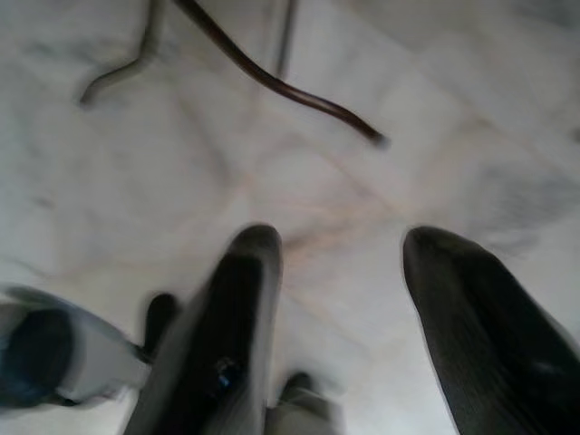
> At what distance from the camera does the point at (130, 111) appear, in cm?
about 82.1 cm
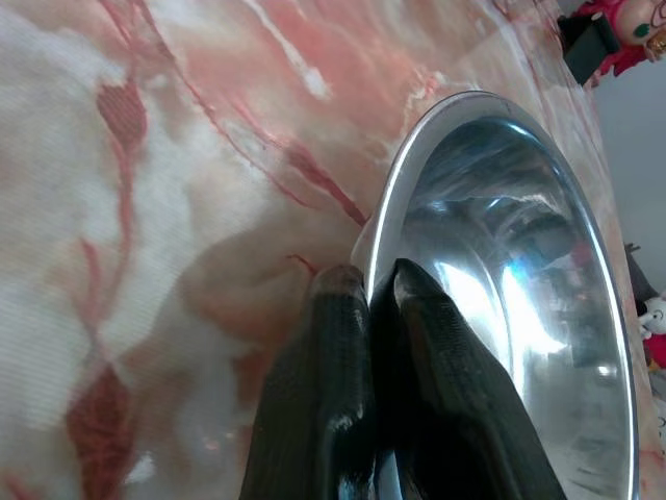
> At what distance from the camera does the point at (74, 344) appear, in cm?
about 10.2 cm
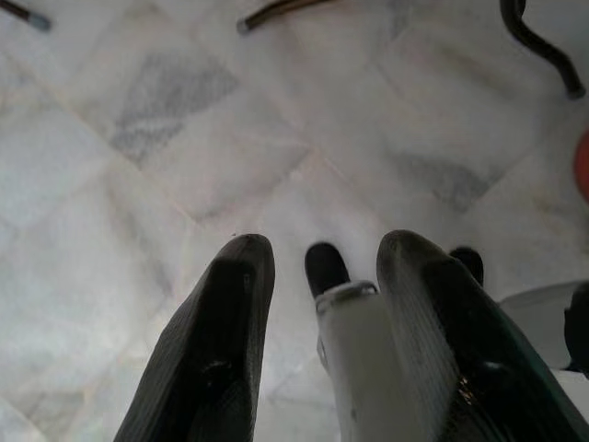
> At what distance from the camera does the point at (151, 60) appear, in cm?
about 68.4 cm
